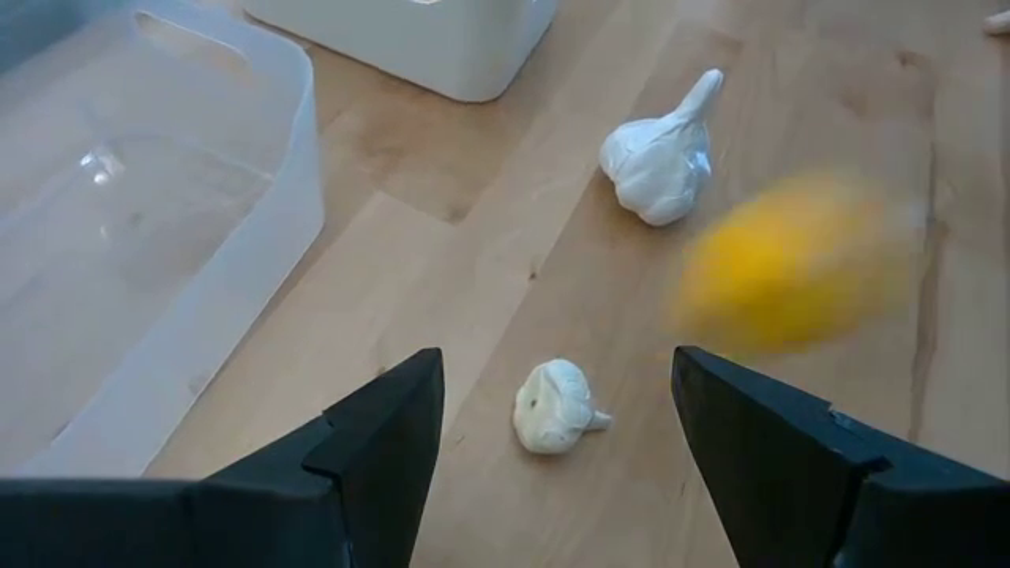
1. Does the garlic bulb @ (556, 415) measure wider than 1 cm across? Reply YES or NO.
YES.
